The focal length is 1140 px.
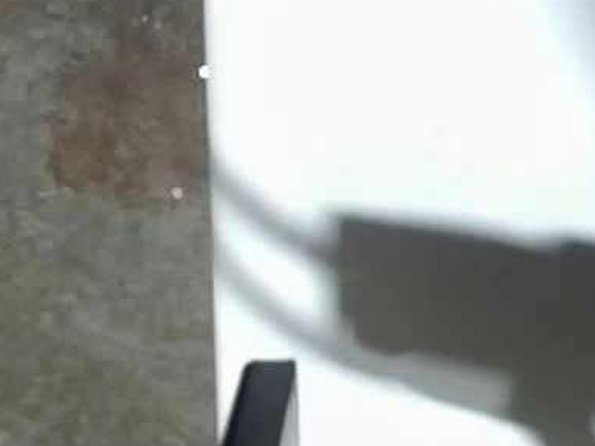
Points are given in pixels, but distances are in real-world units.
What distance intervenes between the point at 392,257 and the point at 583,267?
0.030 meters

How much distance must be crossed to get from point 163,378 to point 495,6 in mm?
1042

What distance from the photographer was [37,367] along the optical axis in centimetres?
118.8

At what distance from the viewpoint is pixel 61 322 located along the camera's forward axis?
117.0 cm

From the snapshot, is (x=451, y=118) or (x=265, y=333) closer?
(x=451, y=118)

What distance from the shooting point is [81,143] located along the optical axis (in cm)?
111.6

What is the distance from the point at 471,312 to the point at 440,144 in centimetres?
2.7

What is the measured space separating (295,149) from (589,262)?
4.9 centimetres

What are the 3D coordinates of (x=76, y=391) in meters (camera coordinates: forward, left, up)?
(1.189, 0.225, -0.174)

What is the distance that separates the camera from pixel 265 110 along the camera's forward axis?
0.179 meters

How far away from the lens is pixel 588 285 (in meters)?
0.165

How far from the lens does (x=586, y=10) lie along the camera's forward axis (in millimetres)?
153

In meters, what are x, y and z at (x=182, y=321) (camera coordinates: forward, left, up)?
(1.150, 0.114, -0.099)

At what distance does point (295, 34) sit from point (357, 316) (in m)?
0.046

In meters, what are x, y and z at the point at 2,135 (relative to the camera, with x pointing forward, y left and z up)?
(1.127, 0.282, 0.084)

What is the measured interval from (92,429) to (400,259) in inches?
42.03

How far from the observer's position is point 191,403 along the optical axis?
1173 mm

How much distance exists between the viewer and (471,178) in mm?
168

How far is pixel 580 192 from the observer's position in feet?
0.530

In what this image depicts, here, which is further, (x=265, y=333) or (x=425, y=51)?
(x=265, y=333)
